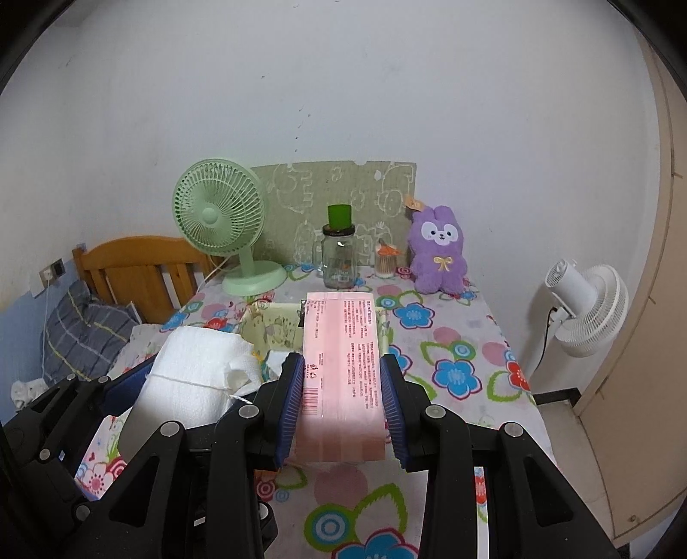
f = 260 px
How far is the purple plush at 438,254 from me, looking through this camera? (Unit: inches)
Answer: 22.0 in.
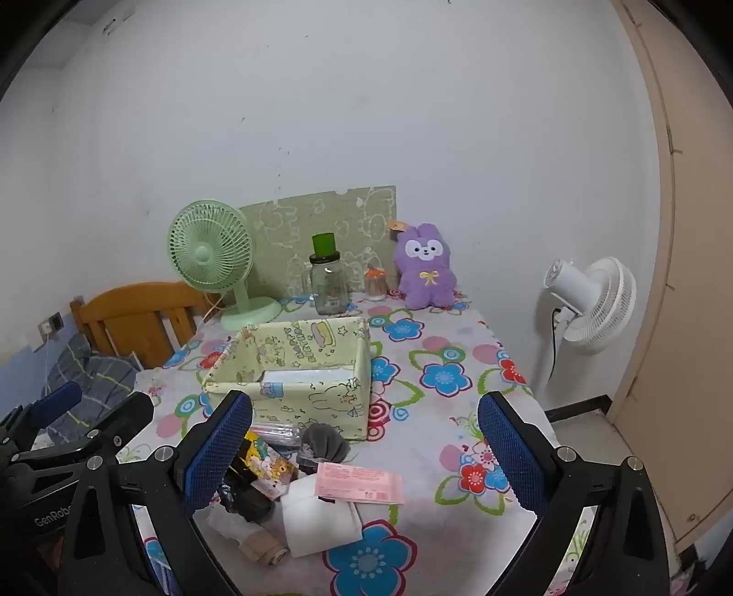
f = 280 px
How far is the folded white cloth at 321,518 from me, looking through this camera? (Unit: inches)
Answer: 8.3 in.
